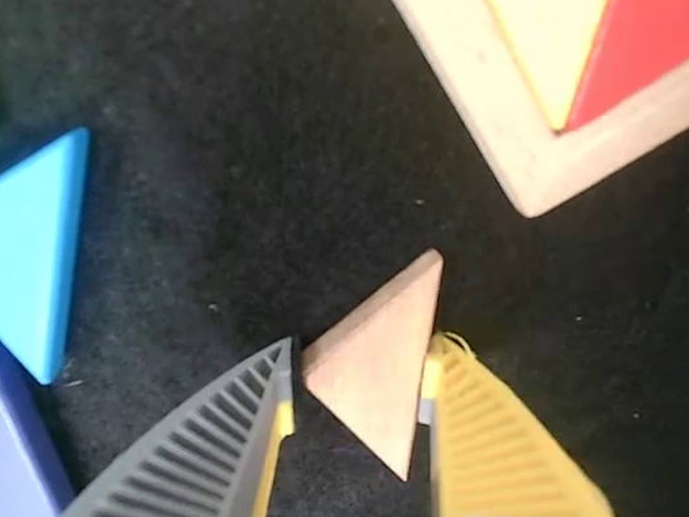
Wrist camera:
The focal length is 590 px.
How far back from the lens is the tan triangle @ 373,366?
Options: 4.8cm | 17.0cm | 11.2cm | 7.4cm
11.2cm
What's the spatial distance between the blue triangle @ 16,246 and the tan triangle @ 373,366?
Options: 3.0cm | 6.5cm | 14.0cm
6.5cm
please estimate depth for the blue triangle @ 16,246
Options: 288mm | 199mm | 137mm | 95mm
95mm
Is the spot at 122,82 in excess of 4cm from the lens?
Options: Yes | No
Yes
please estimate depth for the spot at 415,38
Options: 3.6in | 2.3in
3.6in
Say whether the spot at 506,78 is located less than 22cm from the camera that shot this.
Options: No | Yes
Yes
